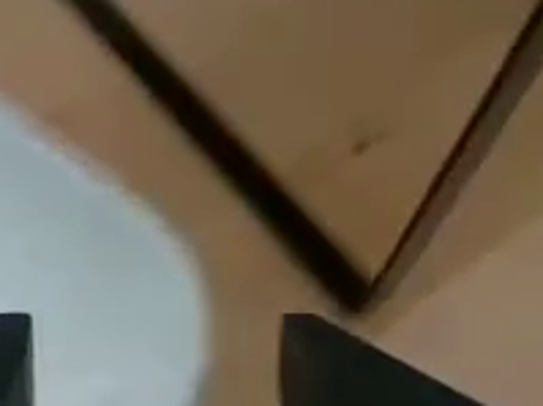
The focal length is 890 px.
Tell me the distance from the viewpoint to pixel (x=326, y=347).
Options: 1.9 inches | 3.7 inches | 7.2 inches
3.7 inches
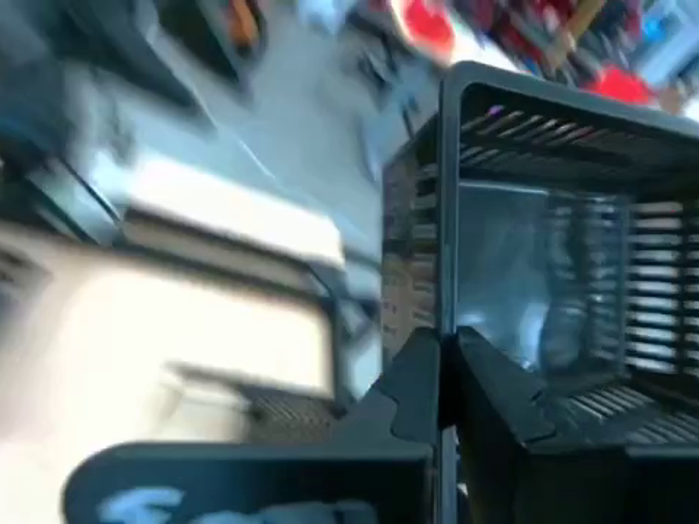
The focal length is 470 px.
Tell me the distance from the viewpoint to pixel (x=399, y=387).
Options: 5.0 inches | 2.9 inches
2.9 inches
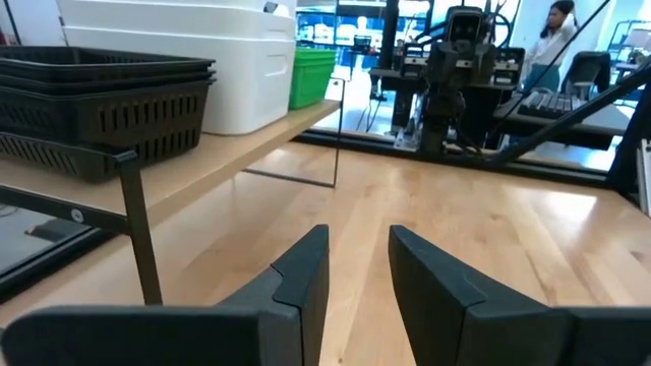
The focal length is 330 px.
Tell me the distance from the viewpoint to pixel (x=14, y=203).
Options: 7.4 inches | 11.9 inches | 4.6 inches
7.4 inches
